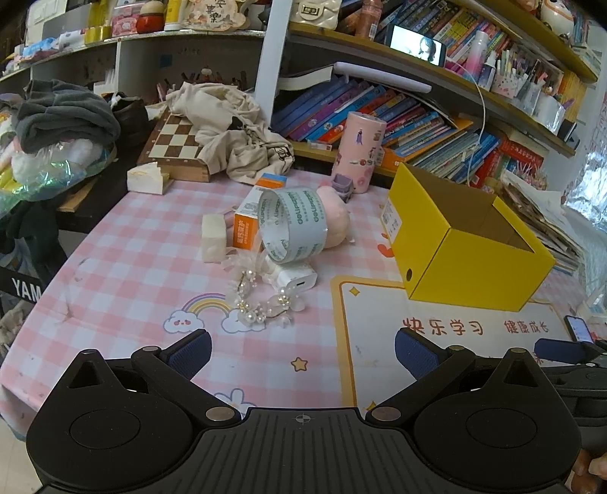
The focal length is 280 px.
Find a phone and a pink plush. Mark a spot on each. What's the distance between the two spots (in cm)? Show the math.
Phone: pixel (403, 40), depth: about 46.9 cm
Pink plush: pixel (338, 217), depth: about 36.6 cm
Gap in the image plane: about 48.2 cm
Depth gap = 46.9 - 36.6 = 10.3 cm
Total distance = sqrt(gap in the image plane^2 + depth gap^2) = sqrt(48.2^2 + 10.3^2) = 49.3 cm
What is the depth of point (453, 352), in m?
0.091
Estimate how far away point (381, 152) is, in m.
0.628
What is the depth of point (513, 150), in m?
0.642
